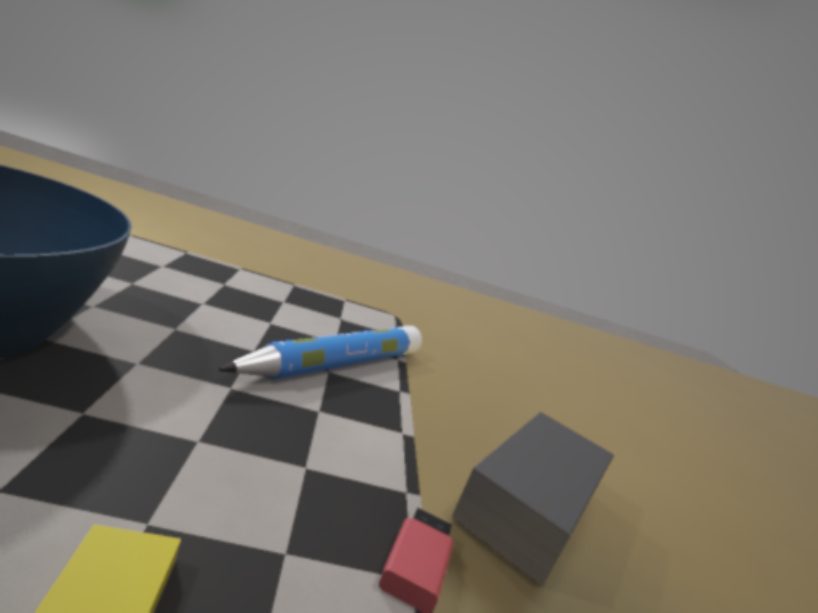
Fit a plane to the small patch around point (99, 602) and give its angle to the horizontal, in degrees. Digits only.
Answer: 0
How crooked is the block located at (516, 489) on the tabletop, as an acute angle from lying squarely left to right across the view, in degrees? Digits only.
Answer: 55
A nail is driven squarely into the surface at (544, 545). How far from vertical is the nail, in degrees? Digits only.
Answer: 90
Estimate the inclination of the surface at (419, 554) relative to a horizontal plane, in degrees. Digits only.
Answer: 0
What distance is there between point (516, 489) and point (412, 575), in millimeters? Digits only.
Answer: 52
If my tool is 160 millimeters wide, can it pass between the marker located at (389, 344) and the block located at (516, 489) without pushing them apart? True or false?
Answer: false
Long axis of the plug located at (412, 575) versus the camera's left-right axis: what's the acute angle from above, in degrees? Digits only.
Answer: 74
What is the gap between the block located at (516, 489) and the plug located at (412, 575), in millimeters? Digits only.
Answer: 11
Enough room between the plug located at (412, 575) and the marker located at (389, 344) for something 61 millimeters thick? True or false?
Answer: true
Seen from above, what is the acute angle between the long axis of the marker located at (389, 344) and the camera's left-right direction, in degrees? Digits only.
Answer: 50
